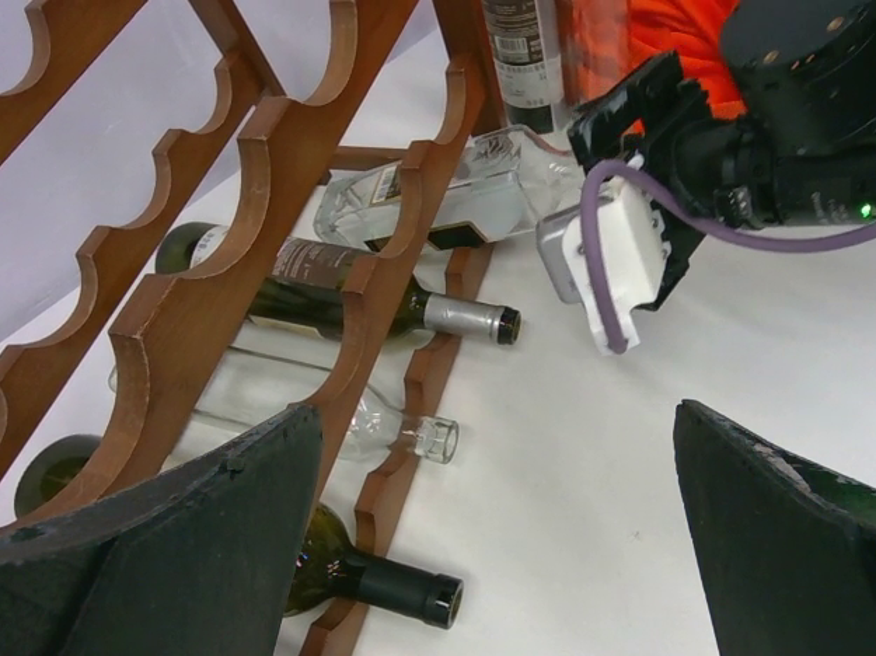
Hand placement for shoving the dark green bottle @ (338, 571) toward the gripper: left or right side of it, from the camera's view? left
Would the wine bottle @ (297, 302) have to move leftward in the picture to reach its centre? no
If the black cap @ (512, 318)'s image x-coordinate (increasing rightward) were mistakenly reported using the dark green bottle @ (338, 571)'s, would the value be too small or too large? too small
If a flashlight at the wine bottle @ (297, 302) were aimed straight at the black cap @ (512, 318), which way across the photo would its beam point, left or right? right
